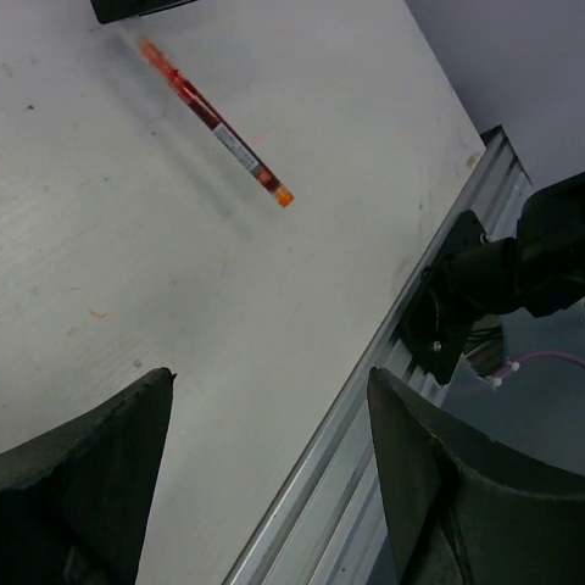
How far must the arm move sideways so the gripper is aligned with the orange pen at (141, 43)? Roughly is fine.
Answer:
9 cm to the left to line up with the orange pen at (141, 43).
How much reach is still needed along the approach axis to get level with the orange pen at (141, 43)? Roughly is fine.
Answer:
About 23 cm along the axis.
